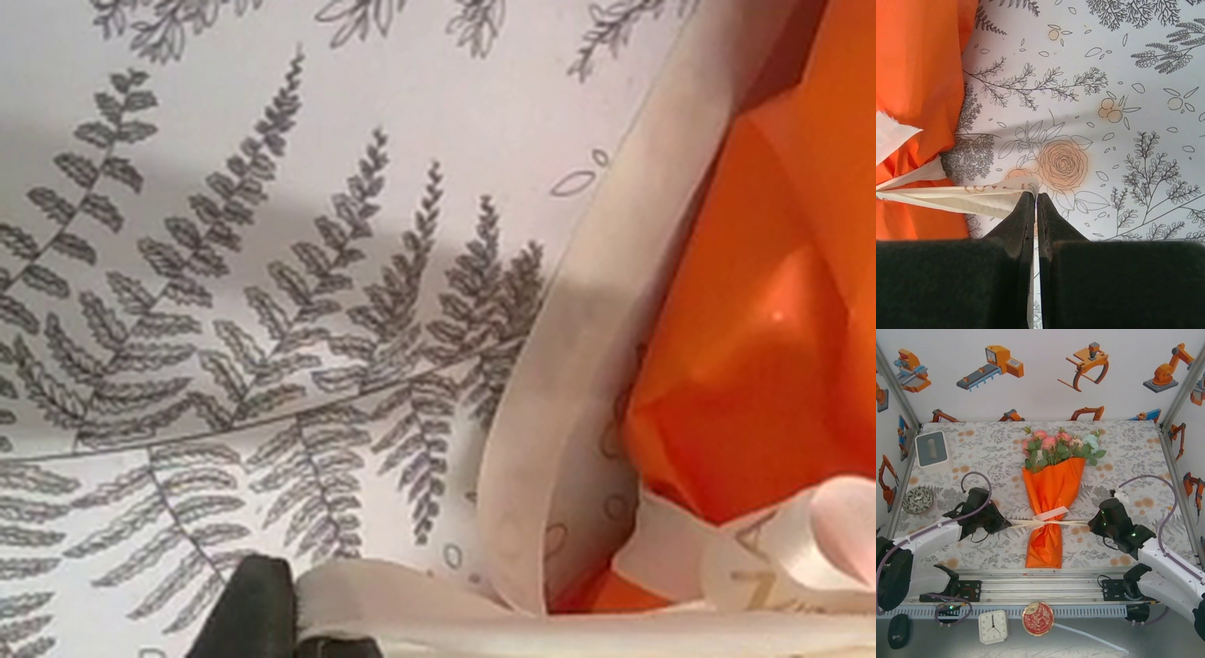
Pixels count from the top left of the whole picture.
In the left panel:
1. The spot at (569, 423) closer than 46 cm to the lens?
Yes.
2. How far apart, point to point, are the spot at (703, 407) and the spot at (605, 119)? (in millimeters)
The spot at (605, 119) lies at a distance from the spot at (703, 407) of about 55 mm.
